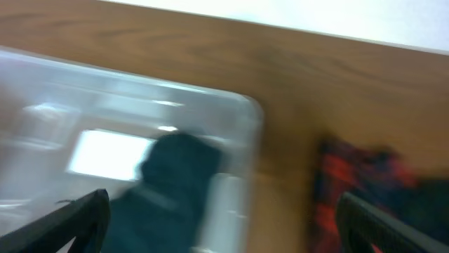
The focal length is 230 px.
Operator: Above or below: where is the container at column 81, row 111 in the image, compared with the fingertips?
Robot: Above
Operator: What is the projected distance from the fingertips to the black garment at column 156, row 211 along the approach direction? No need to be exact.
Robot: 7 inches
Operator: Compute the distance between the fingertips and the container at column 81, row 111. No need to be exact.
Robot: 15 inches
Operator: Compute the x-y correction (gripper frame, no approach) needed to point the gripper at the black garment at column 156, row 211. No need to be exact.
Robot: Left by 4 inches, down by 7 inches
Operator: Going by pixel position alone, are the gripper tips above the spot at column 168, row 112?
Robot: No
